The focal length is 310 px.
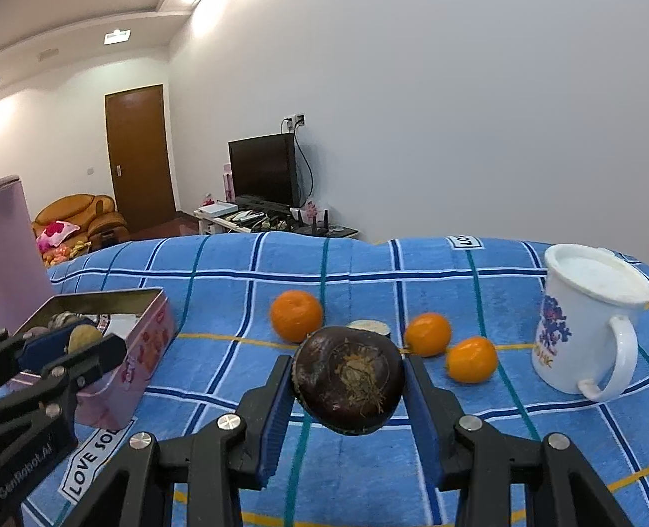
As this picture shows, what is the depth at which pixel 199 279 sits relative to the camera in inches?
13.29

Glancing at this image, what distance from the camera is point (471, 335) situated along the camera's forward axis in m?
0.257

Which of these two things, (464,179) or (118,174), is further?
(118,174)

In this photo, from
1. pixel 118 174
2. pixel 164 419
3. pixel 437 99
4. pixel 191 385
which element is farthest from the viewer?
pixel 118 174

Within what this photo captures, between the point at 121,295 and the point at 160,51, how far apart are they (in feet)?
15.994

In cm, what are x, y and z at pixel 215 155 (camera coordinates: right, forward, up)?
(-108.2, 276.2, 107.3)

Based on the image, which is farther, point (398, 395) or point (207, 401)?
point (207, 401)

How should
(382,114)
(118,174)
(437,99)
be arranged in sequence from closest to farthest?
1. (437,99)
2. (382,114)
3. (118,174)

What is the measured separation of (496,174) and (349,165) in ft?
2.553

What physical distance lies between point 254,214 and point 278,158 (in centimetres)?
43.5

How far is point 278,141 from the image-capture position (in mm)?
1712

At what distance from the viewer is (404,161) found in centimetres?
130.1

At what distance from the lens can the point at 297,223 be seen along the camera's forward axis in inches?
64.96

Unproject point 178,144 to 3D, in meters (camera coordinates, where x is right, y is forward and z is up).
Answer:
(-1.978, 3.580, 1.621)

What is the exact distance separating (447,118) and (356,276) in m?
1.080

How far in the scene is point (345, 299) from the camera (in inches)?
11.69

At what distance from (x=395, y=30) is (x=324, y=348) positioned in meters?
1.492

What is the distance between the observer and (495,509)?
3.8 centimetres

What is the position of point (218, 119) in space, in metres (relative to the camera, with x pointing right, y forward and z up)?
(-0.999, 2.526, 1.347)

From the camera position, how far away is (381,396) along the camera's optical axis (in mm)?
97

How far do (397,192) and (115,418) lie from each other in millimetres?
1379

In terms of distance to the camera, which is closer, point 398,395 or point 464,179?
point 398,395

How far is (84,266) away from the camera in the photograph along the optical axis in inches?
15.08
